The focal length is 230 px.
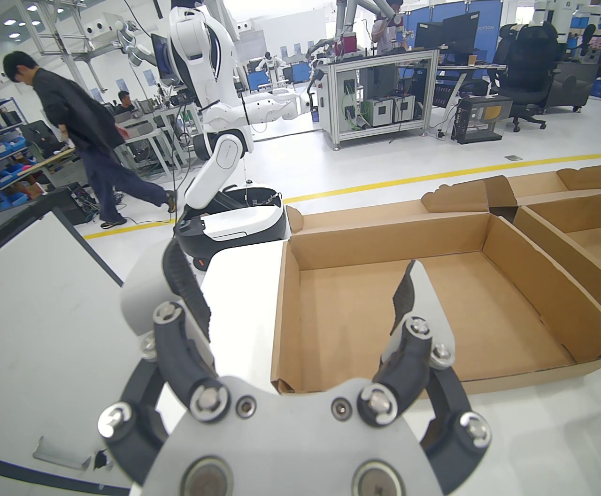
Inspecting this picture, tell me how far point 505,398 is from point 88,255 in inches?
26.58

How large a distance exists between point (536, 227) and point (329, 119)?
2.82 m

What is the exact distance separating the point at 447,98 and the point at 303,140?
6.082ft

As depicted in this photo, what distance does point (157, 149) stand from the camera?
9.578 ft

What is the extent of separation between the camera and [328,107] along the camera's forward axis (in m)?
2.59

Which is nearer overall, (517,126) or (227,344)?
(227,344)

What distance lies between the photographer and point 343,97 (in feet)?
8.37

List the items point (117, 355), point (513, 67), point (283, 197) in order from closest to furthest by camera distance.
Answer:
point (117, 355), point (283, 197), point (513, 67)

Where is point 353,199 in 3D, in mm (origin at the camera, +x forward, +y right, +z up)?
(1923, 523, 444)

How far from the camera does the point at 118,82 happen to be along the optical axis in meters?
3.98

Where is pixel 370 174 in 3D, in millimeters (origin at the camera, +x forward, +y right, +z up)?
(2186, 758, 751)

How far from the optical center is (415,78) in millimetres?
2651

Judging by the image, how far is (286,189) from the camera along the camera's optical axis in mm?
2246

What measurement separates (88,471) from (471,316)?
595mm

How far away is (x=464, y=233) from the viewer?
337mm

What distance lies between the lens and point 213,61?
2.942ft

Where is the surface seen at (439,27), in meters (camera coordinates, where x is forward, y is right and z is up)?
(2.232, 1.614, 2.469)

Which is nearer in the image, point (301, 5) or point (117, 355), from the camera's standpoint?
point (117, 355)

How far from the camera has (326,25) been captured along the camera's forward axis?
13.108 feet

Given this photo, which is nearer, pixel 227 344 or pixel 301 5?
pixel 227 344

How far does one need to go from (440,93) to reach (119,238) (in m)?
3.88

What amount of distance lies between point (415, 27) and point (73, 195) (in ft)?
15.22

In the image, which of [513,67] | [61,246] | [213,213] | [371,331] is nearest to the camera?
[371,331]
